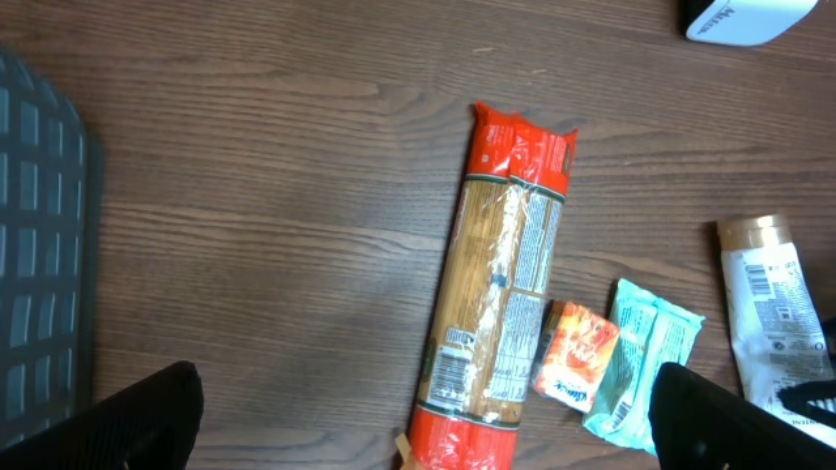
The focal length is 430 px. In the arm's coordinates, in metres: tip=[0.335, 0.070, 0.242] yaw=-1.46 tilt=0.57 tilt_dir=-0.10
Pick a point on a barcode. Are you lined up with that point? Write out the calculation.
Barcode: at (448, 384)
Where the gripper would land: (376, 308)
Gap right in the image ≈ 0.053 m
Gap up in the image ≈ -0.053 m
Image right, in the arm's axes = (cos(yaw), sin(yaw)) = (cos(-1.46), sin(-1.46)) = (0.111, -0.994)
Image up, in the arm's axes = (-sin(yaw), cos(yaw)) = (0.994, 0.111)
Move = gap right × image right + gap up × image up = 0.053 × (0.111, -0.994) + (-0.053) × (0.994, 0.111) = (-0.047, -0.059) m
Target = tip + move = (0.335, 0.070) + (-0.047, -0.059) = (0.288, 0.011) m
Distance to move = √((-0.047)² + (-0.059)²) = 0.075 m
Lined up (within 0.02 m)? 0.075 ≥ 0.02, so no
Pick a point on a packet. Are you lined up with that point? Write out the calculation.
Packet: at (660, 327)
Where the gripper would land: (376, 308)
Gap right in the image ≈ 0.233 m
Gap up in the image ≈ -0.012 m
Image right, in the arm's axes = (cos(yaw), sin(yaw)) = (cos(-1.46), sin(-1.46)) = (0.111, -0.994)
Image up, in the arm's axes = (-sin(yaw), cos(yaw)) = (0.994, 0.111)
Move = gap right × image right + gap up × image up = 0.233 × (0.111, -0.994) + (-0.012) × (0.994, 0.111) = (0.014, -0.233) m
Target = tip + move = (0.335, 0.070) + (0.014, -0.233) = (0.349, -0.163) m
Distance to move = √(0.014² + (-0.233)²) = 0.233 m
Lined up (within 0.02 m)? 0.233 ≥ 0.02, so no
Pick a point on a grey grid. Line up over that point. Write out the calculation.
Grey grid: at (42, 129)
Where the gripper would land: (376, 308)
Gap right in the image ≈ -0.204 m
Gap up in the image ≈ 0.110 m
Image right, in the arm's axes = (cos(yaw), sin(yaw)) = (cos(-1.46), sin(-1.46)) = (0.111, -0.994)
Image up, in the arm's axes = (-sin(yaw), cos(yaw)) = (0.994, 0.111)
Move = gap right × image right + gap up × image up = -0.204 × (0.111, -0.994) + 0.110 × (0.994, 0.111) = (0.087, 0.215) m
Target = tip + move = (0.335, 0.070) + (0.087, 0.215) = (0.422, 0.285) m
Distance to move = √(0.087² + 0.215²) = 0.232 m
Lined up before the move (within 0.02 m)? 0.232 ≥ 0.02, so no
